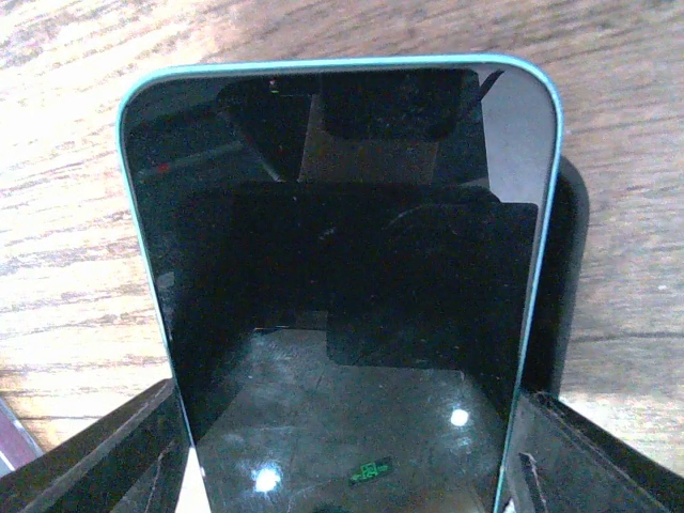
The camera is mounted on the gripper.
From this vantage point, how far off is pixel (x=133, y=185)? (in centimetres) 7.1cm
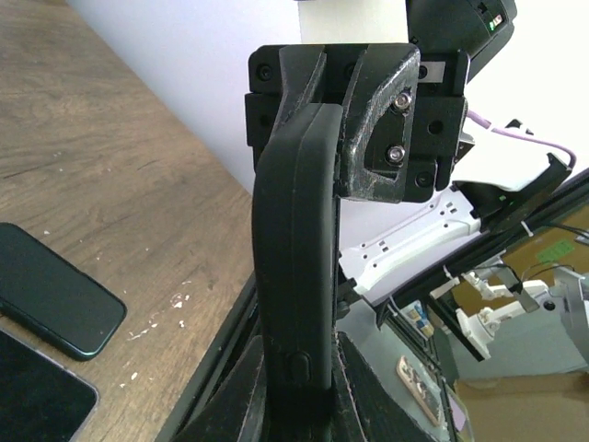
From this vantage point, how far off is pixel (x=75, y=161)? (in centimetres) 47.7cm
